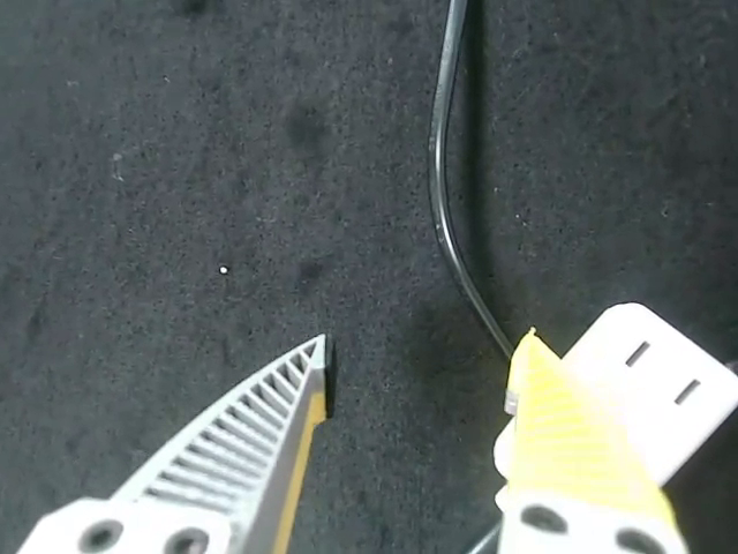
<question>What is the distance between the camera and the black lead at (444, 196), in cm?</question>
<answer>About 14.8 centimeters</answer>
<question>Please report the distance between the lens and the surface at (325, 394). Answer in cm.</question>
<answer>About 11.5 centimeters</answer>
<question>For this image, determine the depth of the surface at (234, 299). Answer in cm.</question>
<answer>About 16.3 centimeters</answer>
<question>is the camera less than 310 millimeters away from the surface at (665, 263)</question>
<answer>Yes</answer>
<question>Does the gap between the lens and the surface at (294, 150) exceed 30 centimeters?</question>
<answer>No</answer>
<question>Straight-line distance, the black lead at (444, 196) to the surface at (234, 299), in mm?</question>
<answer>About 71 millimeters</answer>
